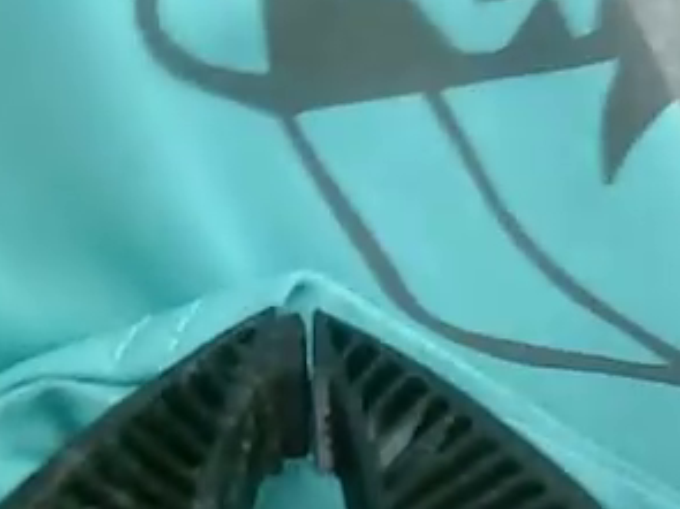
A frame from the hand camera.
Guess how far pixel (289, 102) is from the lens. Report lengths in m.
Around 0.140 metres
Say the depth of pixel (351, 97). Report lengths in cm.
Around 14.3 centimetres
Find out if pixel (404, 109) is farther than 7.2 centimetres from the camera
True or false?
True
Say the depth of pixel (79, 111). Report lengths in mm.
Around 130 millimetres
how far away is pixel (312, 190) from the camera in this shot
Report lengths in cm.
Around 14.1 centimetres
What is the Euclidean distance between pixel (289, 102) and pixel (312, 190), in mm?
Around 12 millimetres
